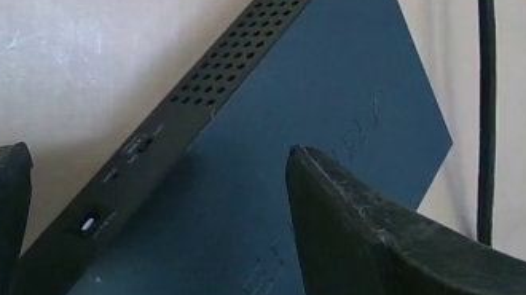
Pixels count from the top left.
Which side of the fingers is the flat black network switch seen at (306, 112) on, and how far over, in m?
0.043 right
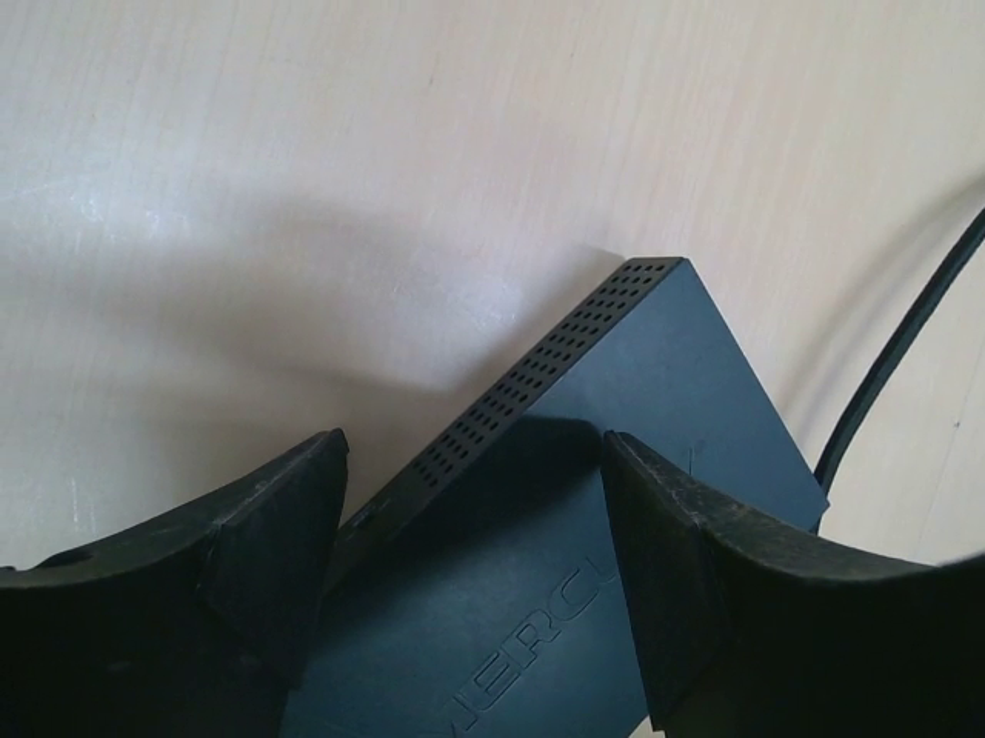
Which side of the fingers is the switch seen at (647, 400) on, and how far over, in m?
0.044 right
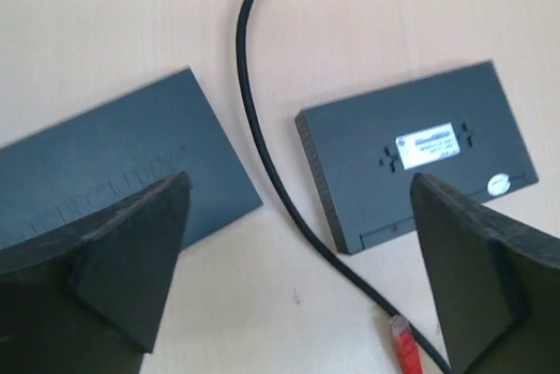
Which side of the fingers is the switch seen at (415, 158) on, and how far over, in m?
0.075 right
